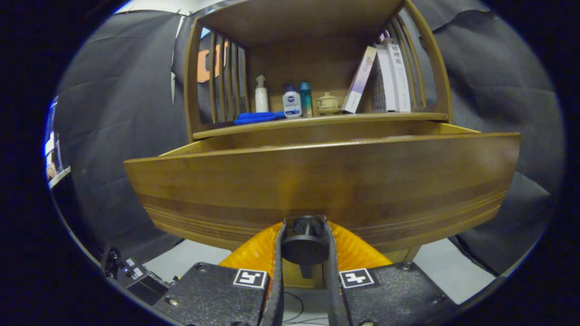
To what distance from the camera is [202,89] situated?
96.6cm

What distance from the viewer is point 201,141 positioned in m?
0.334

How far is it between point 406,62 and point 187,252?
1372mm

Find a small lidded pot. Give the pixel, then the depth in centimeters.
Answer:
[327,103], 51.2 centimeters

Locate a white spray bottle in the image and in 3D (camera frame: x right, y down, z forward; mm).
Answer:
(261, 94), at (-107, -277, 580)

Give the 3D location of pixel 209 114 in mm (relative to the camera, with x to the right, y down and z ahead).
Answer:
(-523, -347, 1004)

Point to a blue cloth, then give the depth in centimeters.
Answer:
(260, 117), 50.4 centimeters

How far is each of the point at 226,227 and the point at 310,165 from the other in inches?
4.72

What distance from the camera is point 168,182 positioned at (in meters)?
0.162

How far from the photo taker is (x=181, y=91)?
941mm

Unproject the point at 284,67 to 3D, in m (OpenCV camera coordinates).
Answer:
(-0.032, -0.415, 0.572)

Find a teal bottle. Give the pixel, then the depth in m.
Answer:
(306, 99), 0.574 m

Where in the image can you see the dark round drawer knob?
(304,248)

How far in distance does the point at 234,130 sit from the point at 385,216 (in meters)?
0.296

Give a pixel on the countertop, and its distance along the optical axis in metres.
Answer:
(318,122), 0.284 metres

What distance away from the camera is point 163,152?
907mm

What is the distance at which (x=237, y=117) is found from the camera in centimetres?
54.5

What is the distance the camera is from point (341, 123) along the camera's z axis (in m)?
0.302

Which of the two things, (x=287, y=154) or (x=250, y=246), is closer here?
(x=250, y=246)

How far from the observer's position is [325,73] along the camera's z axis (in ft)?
1.809

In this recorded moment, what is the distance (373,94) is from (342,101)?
116mm

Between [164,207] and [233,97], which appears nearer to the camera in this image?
[164,207]

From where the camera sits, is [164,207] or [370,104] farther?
[370,104]
